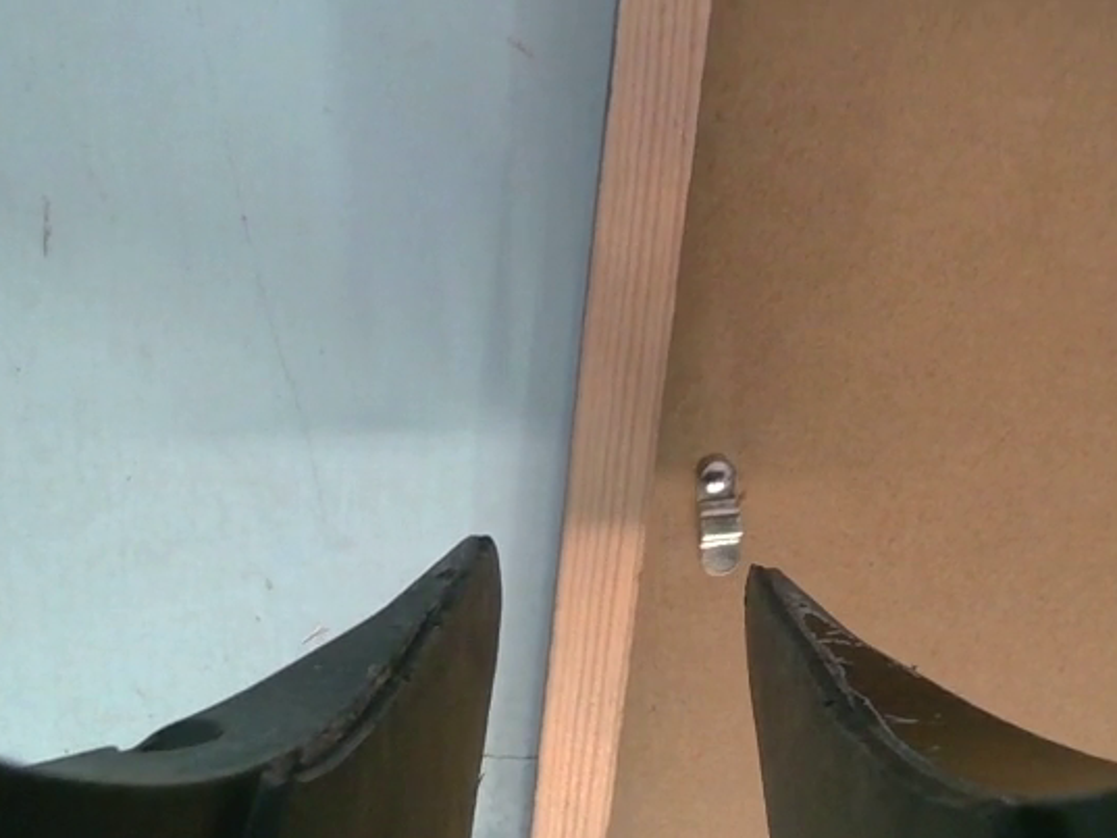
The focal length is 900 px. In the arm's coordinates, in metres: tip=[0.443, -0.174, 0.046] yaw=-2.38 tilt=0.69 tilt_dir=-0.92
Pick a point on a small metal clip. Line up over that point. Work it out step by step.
Small metal clip: pixel (716, 477)
Where the gripper would land: (606, 550)
Gap right in the image ≈ 0.023 m
Gap up in the image ≈ 0.013 m
Image right, in the arm's axes = (cos(yaw), sin(yaw)) = (cos(-2.38), sin(-2.38)) = (-0.724, -0.690)
Image up, in the arm's axes = (-sin(yaw), cos(yaw)) = (0.690, -0.724)
Move = gap right · image right + gap up · image up = 0.023 · (-0.724, -0.690) + 0.013 · (0.690, -0.724) = (-0.008, -0.025) m
Goal = tip + move = (0.443, -0.174) + (-0.008, -0.025) = (0.435, -0.199) m
Distance to move = √((-0.008)² + (-0.025)²) = 0.026 m
Lined up before the move (within 0.02 m)? 0.026 ≥ 0.02, so no
